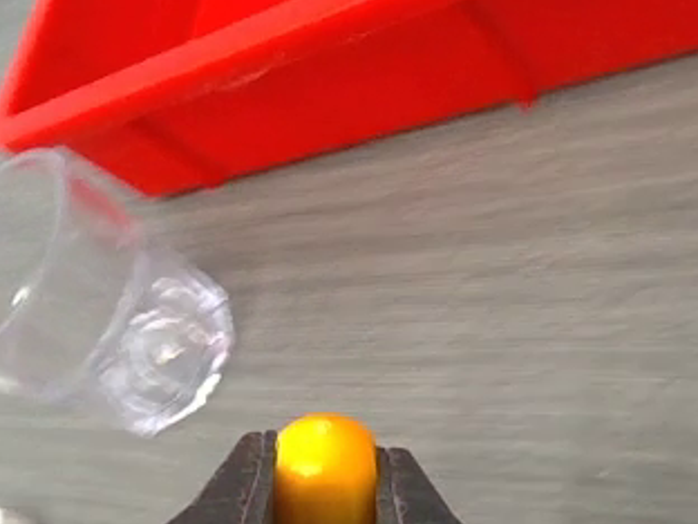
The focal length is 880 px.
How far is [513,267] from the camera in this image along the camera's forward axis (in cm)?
27.6

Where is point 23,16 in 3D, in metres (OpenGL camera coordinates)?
(-0.230, 0.172, -0.635)

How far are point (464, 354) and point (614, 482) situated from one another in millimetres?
65

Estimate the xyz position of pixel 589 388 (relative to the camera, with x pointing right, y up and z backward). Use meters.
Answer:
(0.067, -0.035, -0.241)

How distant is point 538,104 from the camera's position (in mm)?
302

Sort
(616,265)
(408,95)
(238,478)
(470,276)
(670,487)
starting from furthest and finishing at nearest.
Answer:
(408,95) > (470,276) > (616,265) > (670,487) > (238,478)

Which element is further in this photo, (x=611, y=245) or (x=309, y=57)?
(x=309, y=57)

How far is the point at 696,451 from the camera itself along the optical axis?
215 mm

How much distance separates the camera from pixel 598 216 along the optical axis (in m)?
0.267

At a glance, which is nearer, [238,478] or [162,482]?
[238,478]

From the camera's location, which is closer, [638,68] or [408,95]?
[638,68]

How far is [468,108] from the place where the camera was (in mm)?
313

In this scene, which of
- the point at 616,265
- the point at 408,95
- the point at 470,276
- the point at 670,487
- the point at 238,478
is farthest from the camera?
the point at 408,95

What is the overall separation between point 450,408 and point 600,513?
2.31 inches

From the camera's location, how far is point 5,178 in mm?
321

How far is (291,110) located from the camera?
0.324 metres

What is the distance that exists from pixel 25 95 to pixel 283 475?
0.301 metres

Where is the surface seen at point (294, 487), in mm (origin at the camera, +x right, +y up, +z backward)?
(-8, -31, -119)

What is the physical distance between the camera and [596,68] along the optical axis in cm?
28.3

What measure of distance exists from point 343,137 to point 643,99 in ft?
0.367

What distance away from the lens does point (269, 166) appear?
37.0cm

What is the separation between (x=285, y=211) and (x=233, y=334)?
0.055m

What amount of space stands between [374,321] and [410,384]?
30 millimetres
